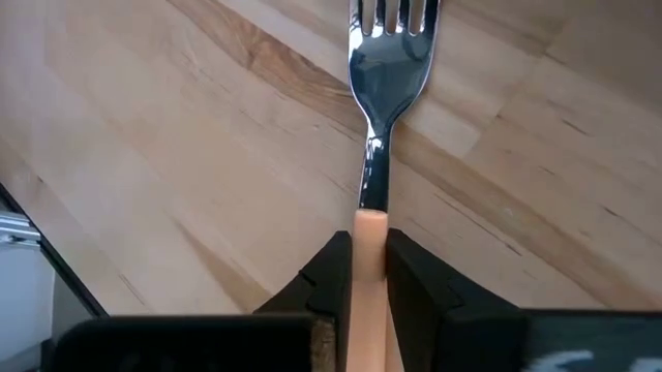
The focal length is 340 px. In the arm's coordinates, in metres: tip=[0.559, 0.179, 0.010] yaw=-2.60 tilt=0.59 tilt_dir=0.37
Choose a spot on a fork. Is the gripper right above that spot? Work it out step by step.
Fork: at (389, 55)
Spot straight below the gripper: (370, 243)
Offset right in the image ≈ 0.002 m
Offset up in the image ≈ 0.058 m
Image right, in the arm's axes = (cos(yaw), sin(yaw)) = (cos(-2.60), sin(-2.60)) = (-0.857, -0.516)
Image up, in the arm's axes = (-sin(yaw), cos(yaw)) = (0.516, -0.857)
Move = offset right * image right + offset up * image up = 0.002 * (-0.857, -0.516) + 0.058 * (0.516, -0.857) = (0.028, -0.051) m
Target = tip + move = (0.559, 0.179) + (0.028, -0.051) = (0.587, 0.128) m
Length of the move = sqrt(0.028^2 + (-0.051)^2) = 0.058 m
Lined up (within 0.02 m)? 0.058 >= 0.02, so no
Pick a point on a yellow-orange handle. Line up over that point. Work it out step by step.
Yellow-orange handle: at (366, 346)
Spot straight below the gripper: (370, 243)
Offset right in the image ≈ 0.005 m
Offset up in the image ≈ -0.031 m
Image right, in the arm's axes = (cos(yaw), sin(yaw)) = (cos(-2.60), sin(-2.60)) = (-0.857, -0.516)
Image up, in the arm's axes = (-sin(yaw), cos(yaw)) = (0.516, -0.857)
Move = offset right * image right + offset up * image up = 0.005 * (-0.857, -0.516) + (-0.031) * (0.516, -0.857) = (-0.020, 0.024) m
Target = tip + move = (0.559, 0.179) + (-0.020, 0.024) = (0.539, 0.203) m
Length of the move = sqrt((-0.020)^2 + 0.024^2) = 0.031 m
Lined up already (within 0.02 m)? 0.031 >= 0.02, so no
